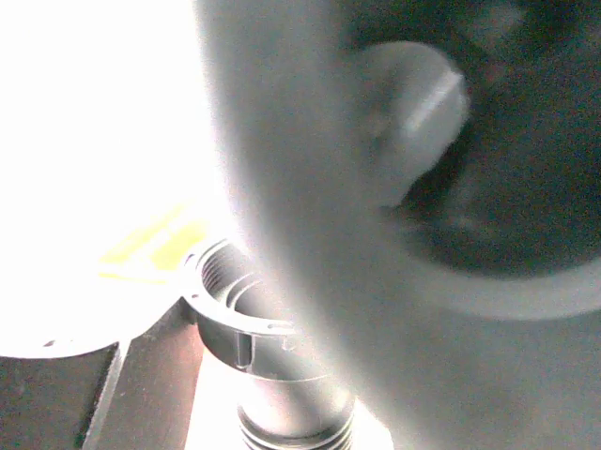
From the lens, the surface at [141, 285] is about 56.1 cm away.
In the depth comparison of the surface at [245, 418] and the surface at [174, 350], the closer one is the surface at [174, 350].
From where the picture was taken, the surface at [157, 358] is about 8.8 cm away.
Of the surface at [134, 73] and the surface at [242, 332], the one sitting further away is the surface at [134, 73].
Measured from the camera, the surface at [190, 202] is 74.6 cm away.
